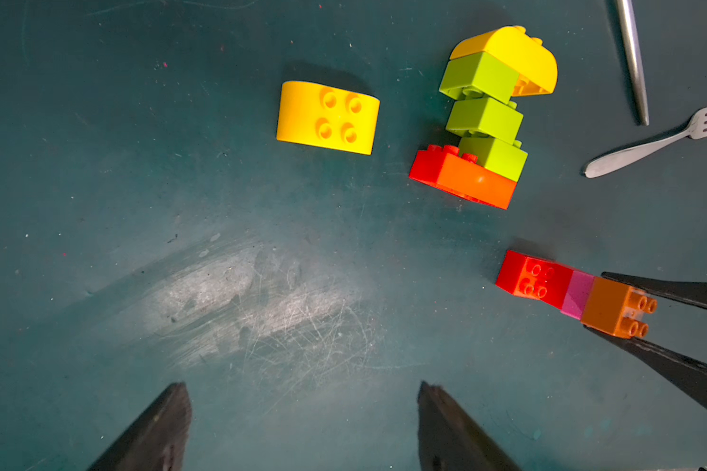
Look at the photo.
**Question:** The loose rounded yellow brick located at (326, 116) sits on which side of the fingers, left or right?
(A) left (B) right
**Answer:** B

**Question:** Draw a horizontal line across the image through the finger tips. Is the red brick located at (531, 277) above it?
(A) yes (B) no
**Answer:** A

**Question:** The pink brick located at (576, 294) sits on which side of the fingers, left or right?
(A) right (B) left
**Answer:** A

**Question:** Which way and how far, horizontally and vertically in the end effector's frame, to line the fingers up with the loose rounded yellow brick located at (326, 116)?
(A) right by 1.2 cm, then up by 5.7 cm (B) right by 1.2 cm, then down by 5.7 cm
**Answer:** A

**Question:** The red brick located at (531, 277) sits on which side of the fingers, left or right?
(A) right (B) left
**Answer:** A

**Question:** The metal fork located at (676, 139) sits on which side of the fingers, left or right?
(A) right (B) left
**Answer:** A

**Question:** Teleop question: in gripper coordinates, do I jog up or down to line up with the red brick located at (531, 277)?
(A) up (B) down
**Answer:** B

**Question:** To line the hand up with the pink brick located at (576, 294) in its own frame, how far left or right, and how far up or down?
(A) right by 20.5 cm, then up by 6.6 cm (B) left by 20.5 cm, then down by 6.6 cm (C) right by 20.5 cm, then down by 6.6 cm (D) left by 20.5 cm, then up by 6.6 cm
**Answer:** C

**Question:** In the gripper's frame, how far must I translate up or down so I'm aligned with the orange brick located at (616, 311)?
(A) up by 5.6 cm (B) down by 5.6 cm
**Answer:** B

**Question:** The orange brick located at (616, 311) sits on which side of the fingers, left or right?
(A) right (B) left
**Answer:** A

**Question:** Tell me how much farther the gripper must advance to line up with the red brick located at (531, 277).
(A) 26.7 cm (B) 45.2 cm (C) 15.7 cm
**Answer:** C

